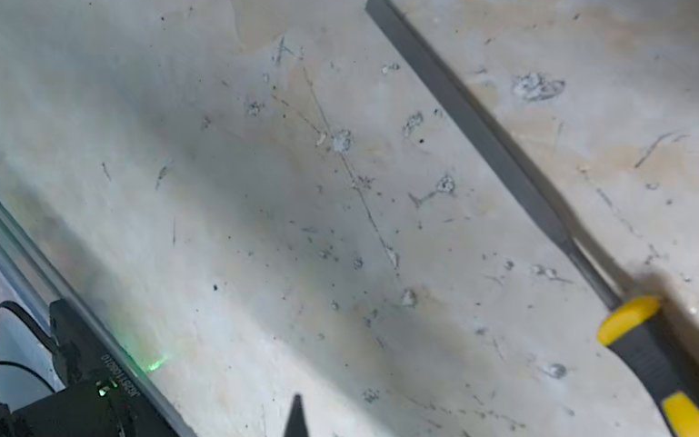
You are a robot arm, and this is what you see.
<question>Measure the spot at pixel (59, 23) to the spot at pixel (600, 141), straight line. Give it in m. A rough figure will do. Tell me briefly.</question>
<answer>Best guess: 0.31 m.</answer>
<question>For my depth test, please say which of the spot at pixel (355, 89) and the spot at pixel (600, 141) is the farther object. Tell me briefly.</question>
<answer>The spot at pixel (355, 89), by depth.</answer>
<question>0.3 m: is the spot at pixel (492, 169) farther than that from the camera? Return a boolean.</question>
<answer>False</answer>
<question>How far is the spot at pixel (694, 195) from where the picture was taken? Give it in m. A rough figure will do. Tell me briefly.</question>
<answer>0.15 m from the camera.</answer>
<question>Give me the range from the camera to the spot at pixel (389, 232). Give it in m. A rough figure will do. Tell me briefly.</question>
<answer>That's 0.22 m.</answer>
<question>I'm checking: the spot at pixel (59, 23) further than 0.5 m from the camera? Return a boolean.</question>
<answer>False</answer>
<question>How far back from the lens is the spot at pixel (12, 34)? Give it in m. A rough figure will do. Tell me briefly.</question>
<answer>That's 0.41 m.</answer>
